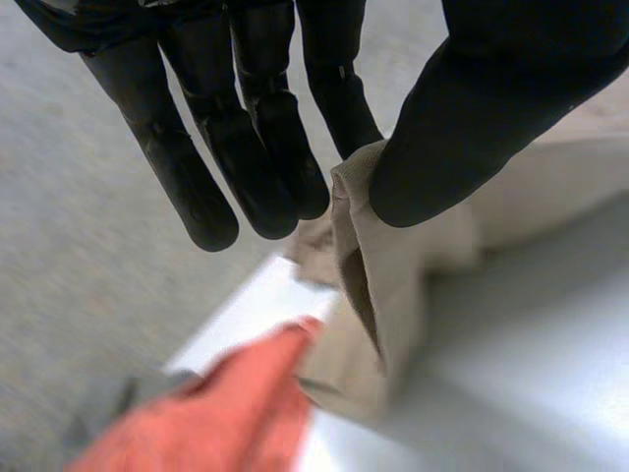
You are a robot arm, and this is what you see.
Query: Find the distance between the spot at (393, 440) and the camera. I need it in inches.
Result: Maybe 9.1 inches.
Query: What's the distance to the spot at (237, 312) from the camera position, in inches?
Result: Looks like 24.1 inches.
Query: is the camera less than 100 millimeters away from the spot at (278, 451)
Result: nope
